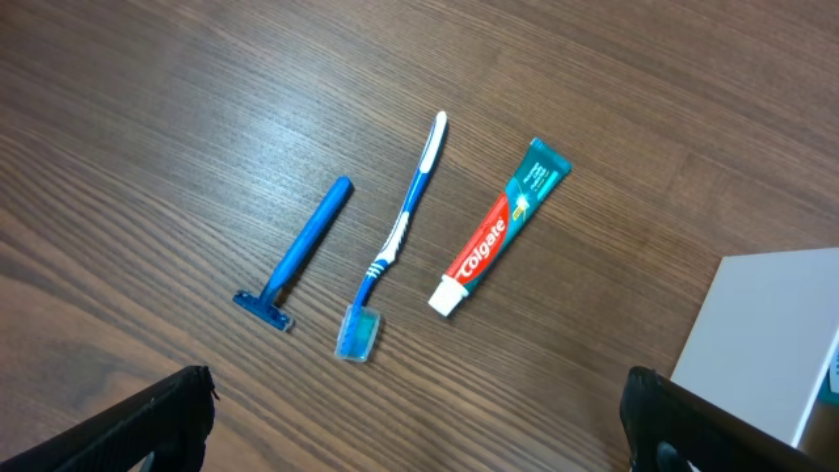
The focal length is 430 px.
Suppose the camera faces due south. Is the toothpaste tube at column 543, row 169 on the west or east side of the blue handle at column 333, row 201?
West.

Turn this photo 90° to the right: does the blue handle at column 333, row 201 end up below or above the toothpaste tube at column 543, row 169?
Above.

